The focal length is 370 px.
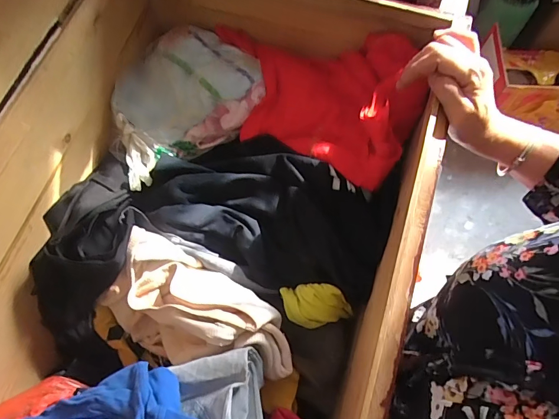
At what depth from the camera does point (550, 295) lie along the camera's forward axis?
9.19 inches

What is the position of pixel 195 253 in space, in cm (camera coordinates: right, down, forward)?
(-11.6, 6.1, 51.5)

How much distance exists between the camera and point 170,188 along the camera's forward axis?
51.6 cm

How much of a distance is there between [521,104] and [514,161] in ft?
3.71

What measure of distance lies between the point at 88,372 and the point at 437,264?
1.21 metres

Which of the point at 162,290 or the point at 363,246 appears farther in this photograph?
the point at 162,290

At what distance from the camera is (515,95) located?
1293 mm

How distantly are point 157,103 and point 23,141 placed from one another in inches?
7.10

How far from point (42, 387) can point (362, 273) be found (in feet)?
1.47

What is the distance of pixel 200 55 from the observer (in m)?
0.54

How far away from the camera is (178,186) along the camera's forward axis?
51.7cm

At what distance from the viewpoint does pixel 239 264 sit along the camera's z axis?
1.701 ft

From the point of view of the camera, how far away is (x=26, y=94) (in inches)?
16.00

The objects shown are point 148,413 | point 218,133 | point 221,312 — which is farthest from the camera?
point 218,133

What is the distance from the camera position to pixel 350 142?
1.579ft

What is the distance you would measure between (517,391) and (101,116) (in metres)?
0.56

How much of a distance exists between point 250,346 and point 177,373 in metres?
0.09

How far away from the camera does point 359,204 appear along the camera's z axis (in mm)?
483

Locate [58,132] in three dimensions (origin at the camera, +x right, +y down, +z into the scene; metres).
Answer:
(-0.278, -0.097, 0.469)

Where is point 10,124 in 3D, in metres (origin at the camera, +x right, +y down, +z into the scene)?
(-0.285, -0.091, 0.396)

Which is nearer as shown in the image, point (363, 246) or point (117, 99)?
point (363, 246)

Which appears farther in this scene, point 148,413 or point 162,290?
point 162,290

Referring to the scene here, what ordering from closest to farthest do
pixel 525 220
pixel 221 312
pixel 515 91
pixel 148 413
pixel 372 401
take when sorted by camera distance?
1. pixel 372 401
2. pixel 148 413
3. pixel 221 312
4. pixel 515 91
5. pixel 525 220
